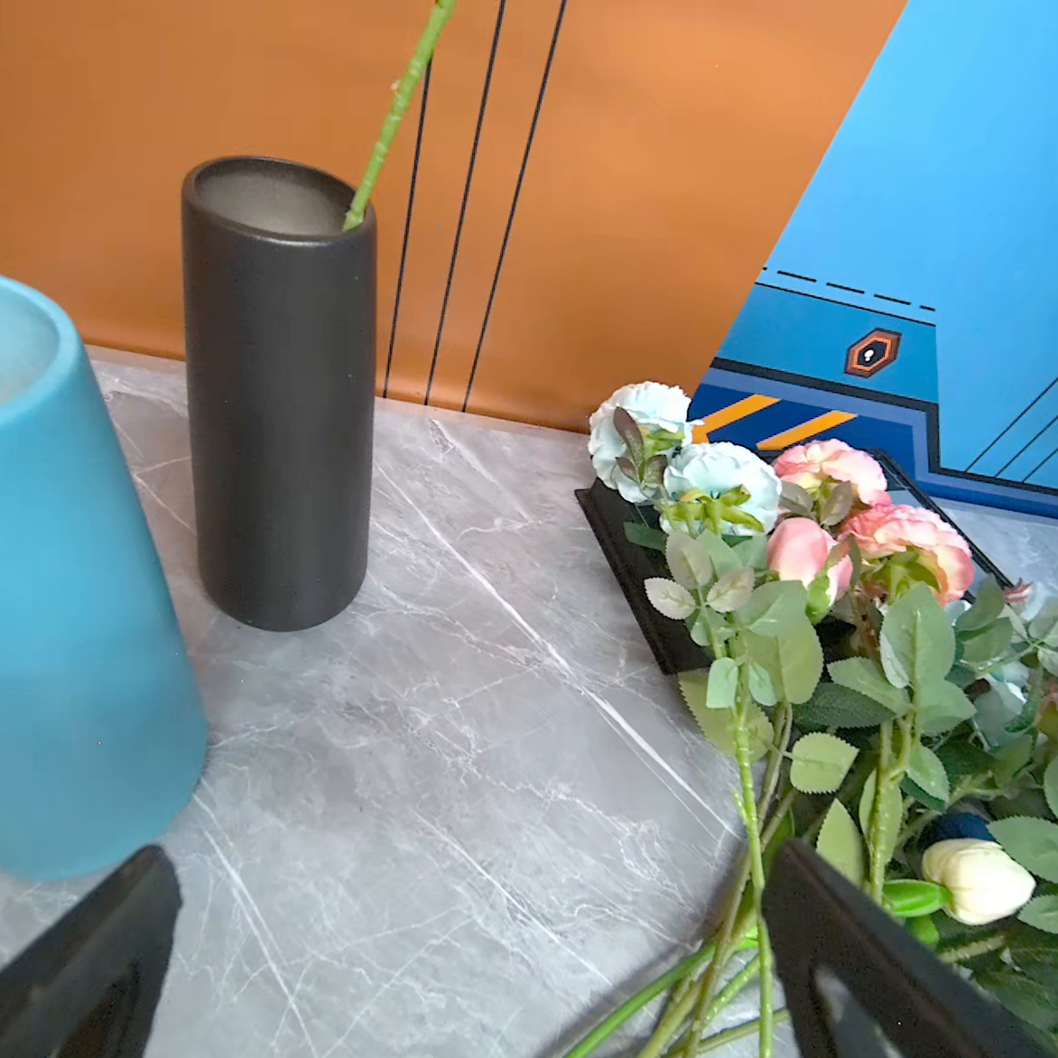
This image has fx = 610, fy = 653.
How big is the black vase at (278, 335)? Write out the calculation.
Actual size ≈ 21.4 cm
Edge pixels: (278, 160), (278, 630)
Size in pixels = 630 − 160 = 470 px
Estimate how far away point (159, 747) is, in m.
0.238
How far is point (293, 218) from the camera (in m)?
0.229
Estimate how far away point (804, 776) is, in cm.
31.5
